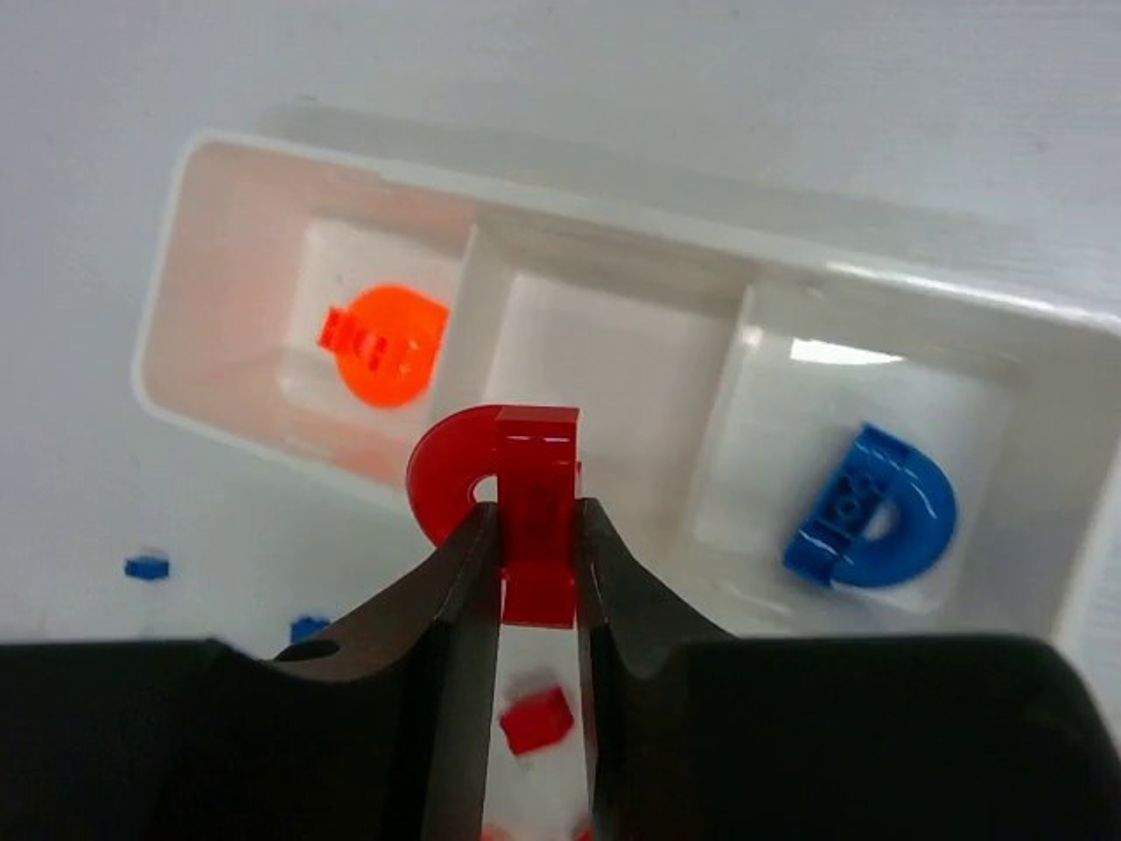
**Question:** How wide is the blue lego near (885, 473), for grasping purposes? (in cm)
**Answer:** The breadth of the blue lego near (885, 473) is about 3.9 cm.

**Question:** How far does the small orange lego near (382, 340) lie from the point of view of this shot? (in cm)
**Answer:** The camera sees the small orange lego near (382, 340) at a depth of 25.9 cm.

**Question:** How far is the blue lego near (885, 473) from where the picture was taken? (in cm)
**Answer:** In camera coordinates, the blue lego near (885, 473) has a depth of 19.6 cm.

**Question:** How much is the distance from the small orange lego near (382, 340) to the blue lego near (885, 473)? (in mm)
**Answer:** In the real scene, the small orange lego near (382, 340) and the blue lego near (885, 473) are separated by 177 mm, point to point.

